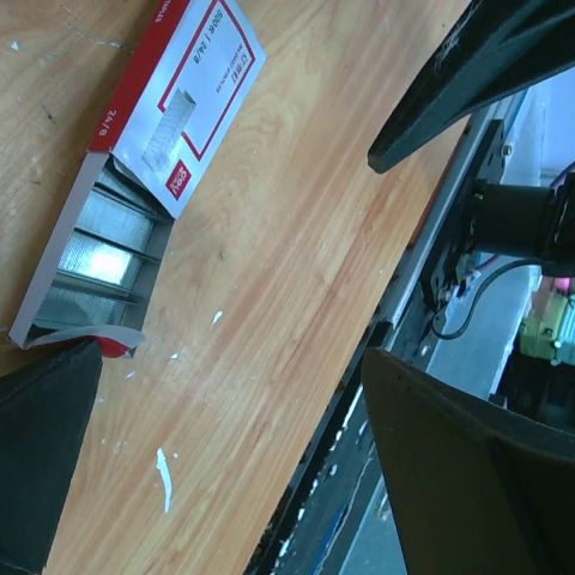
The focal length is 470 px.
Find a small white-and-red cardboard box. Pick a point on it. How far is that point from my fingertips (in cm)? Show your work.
Where the fingertips would meet: at (224, 350), depth ≈ 14.9 cm
Small white-and-red cardboard box: at (193, 68), depth ≈ 14.3 cm
Forward = object depth - fingertip depth = 14.3 - 14.9 = -0.6 cm
Right of the fingertips ≈ -0.9 cm
Down from the fingertips ≈ -8.7 cm
Straight-line distance = √(forward² + right² + down²) = √((-0.6)² + (-0.9)² + (-8.7)²) = 8.8 cm
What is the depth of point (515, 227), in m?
0.386
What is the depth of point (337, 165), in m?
0.246
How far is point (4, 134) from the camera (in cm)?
11.8
